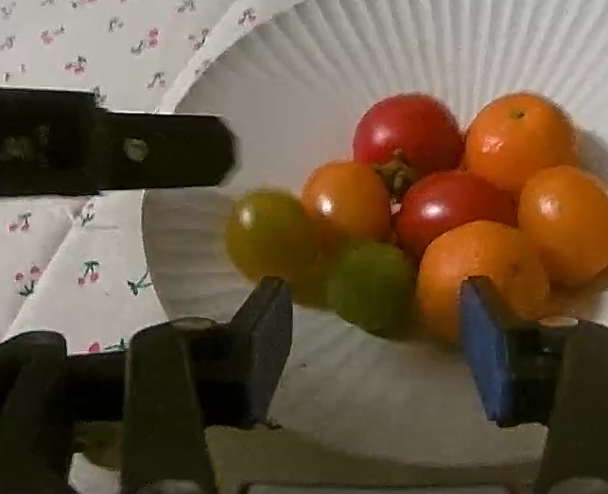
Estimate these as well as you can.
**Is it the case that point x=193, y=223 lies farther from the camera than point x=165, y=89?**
No

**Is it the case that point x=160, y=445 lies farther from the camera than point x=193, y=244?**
No

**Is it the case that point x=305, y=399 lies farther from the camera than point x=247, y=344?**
Yes

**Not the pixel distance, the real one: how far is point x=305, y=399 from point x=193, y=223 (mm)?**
76 millimeters

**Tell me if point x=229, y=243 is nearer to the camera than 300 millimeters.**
Yes

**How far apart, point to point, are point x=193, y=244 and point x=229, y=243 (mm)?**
19 millimeters

